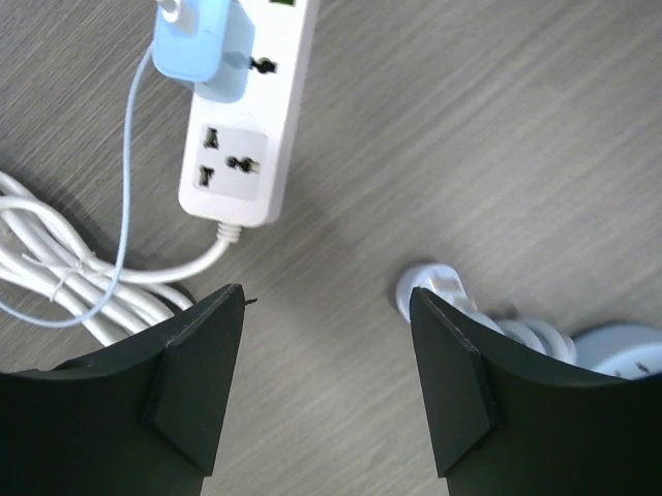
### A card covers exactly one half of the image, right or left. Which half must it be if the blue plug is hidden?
left

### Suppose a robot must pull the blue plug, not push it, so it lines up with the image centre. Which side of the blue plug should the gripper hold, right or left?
right

